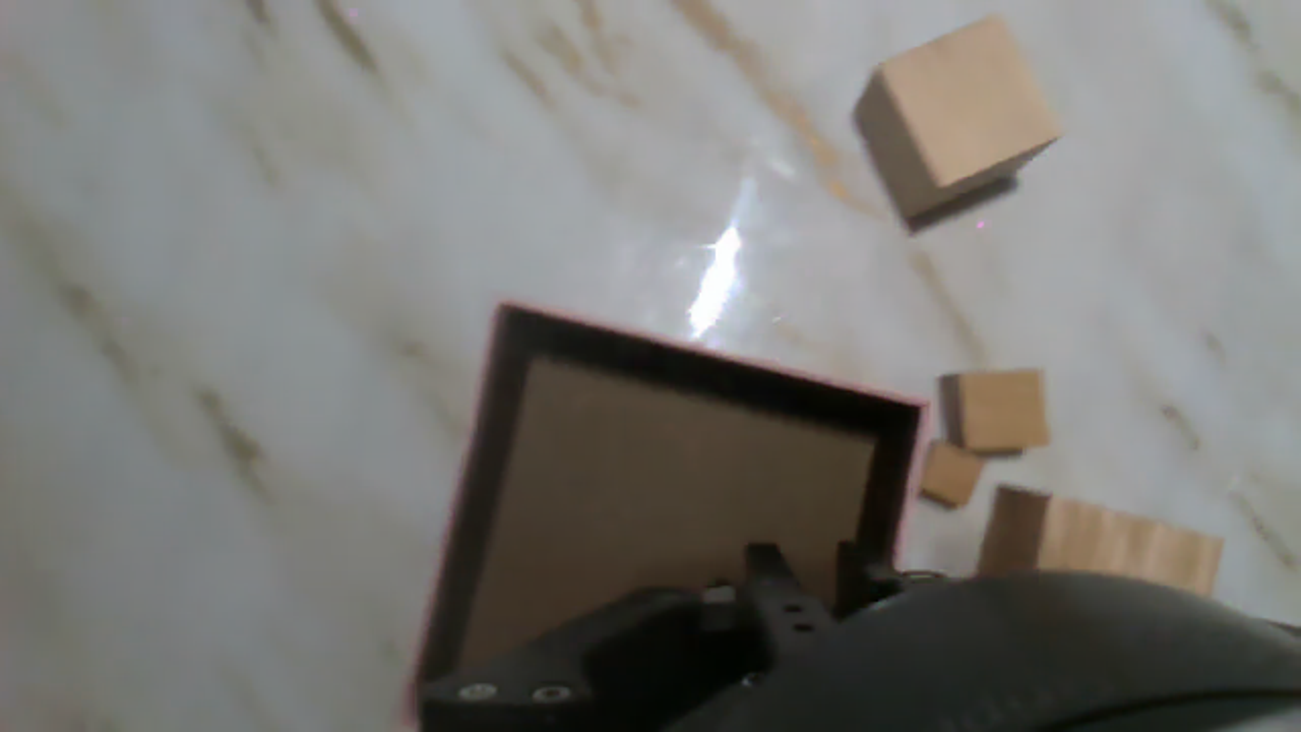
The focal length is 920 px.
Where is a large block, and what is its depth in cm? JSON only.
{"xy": [1049, 531], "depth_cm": 31.0}
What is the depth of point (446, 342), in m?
0.375
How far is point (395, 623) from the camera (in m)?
0.369
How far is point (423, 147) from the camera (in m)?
0.379
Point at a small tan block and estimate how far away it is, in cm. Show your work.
Pixel: (950, 474)
Edge pixels: (939, 502), (959, 451)
Apparent span = √((959 - 939)² + (502 - 451)²) = 55 px
Actual span ≈ 2.1 cm
Depth = focal length × actual span / apparent span = 920 × 2.1 / 55 = 35.1 cm
